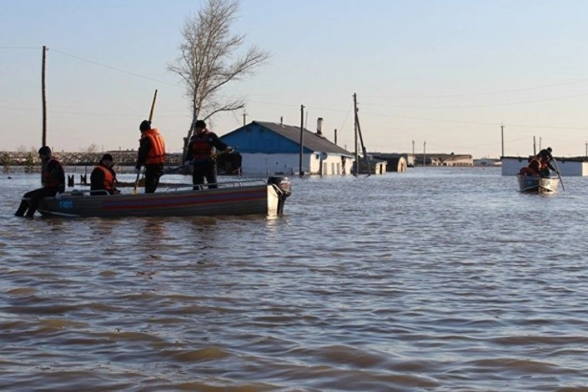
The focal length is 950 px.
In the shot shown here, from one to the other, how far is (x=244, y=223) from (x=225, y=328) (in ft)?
34.9

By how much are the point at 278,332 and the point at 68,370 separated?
1.76 m

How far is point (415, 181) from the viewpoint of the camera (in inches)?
2291

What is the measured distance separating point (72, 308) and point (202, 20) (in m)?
56.1

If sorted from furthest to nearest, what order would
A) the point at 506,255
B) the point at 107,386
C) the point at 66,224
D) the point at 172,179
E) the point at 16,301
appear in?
the point at 172,179 → the point at 66,224 → the point at 506,255 → the point at 16,301 → the point at 107,386

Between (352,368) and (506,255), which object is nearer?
(352,368)

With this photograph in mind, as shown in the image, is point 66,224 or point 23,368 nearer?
point 23,368

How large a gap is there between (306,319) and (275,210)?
12.3 meters

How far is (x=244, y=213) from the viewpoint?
19.1 m

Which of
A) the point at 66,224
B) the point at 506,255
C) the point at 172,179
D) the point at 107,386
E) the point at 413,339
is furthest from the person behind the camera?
the point at 172,179

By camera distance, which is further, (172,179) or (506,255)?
(172,179)

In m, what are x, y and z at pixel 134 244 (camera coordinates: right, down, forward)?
(-2.24, 0.69, 13.43)

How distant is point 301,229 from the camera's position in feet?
55.2

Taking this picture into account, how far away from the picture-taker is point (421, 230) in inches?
664

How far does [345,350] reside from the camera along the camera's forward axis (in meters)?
6.36

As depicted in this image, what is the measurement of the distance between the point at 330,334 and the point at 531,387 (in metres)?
1.77

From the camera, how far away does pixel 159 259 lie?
1160 centimetres

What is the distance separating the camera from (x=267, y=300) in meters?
8.41

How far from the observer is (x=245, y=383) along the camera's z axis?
5.56 m

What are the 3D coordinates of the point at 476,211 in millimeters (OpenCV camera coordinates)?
(4553, 383, 23781)

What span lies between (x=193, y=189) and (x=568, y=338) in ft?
45.0

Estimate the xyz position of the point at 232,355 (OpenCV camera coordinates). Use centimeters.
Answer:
(-40, 104, 622)

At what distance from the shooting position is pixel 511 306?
323 inches
